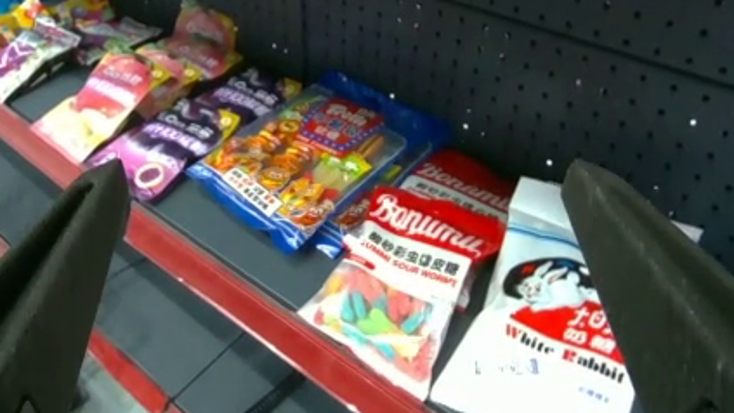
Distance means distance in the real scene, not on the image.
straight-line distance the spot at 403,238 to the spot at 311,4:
0.327 m
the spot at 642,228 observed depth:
0.109 m
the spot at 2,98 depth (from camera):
0.700 m
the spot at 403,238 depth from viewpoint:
0.525 m
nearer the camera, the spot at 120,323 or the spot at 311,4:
The spot at 311,4
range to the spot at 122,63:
0.710 m
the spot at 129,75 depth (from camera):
0.694 m
